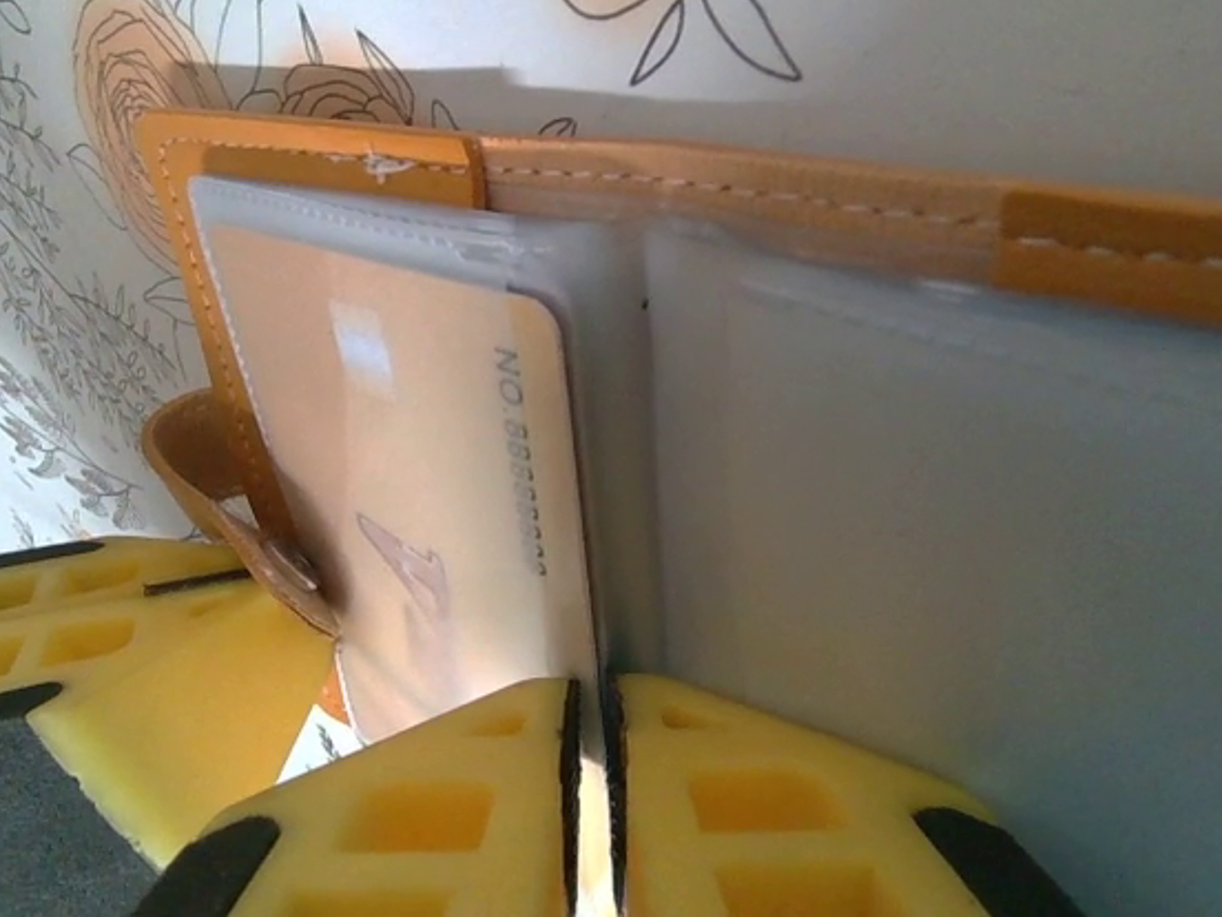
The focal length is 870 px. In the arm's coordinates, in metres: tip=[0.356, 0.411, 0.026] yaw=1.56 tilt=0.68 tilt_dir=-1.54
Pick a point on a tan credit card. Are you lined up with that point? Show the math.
Tan credit card: pixel (408, 390)
Where the gripper would land if lowered vertically: (613, 691)
Error right in the picture ≈ -0.020 m
Error up in the picture ≈ 0.034 m
Picture right, in the arm's axes = (cos(yaw), sin(yaw)) = (cos(1.56), sin(1.56)) = (0.011, 1.000)
Picture up, in the arm's axes = (-sin(yaw), cos(yaw)) = (-1.000, 0.011)
Move = error right · picture right + error up · picture up = -0.020 · (0.011, 1.000) + 0.034 · (-1.000, 0.011) = (-0.034, -0.020) m
Target = tip + move = (0.356, 0.411) + (-0.034, -0.020) = (0.322, 0.391) m
Length of the move = √((-0.034)² + (-0.020)²) = 0.039 m
Lined up (within 0.02 m)? 0.039 ≥ 0.02, so no
